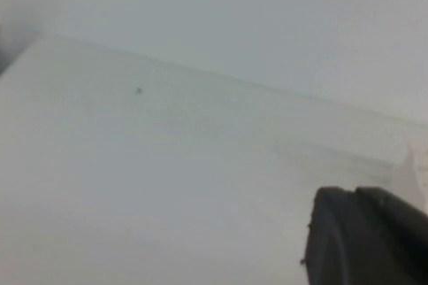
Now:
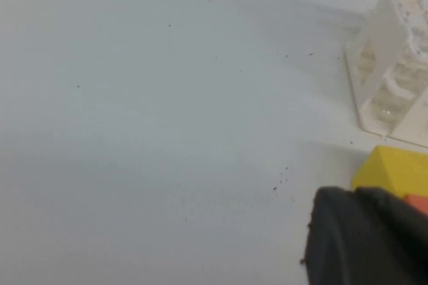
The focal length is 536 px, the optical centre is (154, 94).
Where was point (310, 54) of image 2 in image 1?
hidden
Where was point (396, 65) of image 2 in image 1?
hidden
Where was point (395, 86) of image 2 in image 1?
hidden
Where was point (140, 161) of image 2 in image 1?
out of view
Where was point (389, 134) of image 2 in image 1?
out of view
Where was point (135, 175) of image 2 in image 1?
out of view
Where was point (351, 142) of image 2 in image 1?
out of view
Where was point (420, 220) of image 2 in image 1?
on the gripper
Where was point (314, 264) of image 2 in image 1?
on the gripper
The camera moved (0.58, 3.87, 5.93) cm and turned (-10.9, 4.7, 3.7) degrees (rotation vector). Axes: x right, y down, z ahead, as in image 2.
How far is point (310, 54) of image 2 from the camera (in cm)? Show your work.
Same point in image 1: hidden, so can't triangulate
Depth: about 43.7 cm
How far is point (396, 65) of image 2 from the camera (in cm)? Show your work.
Same point in image 1: hidden, so can't triangulate
Depth: about 35.3 cm
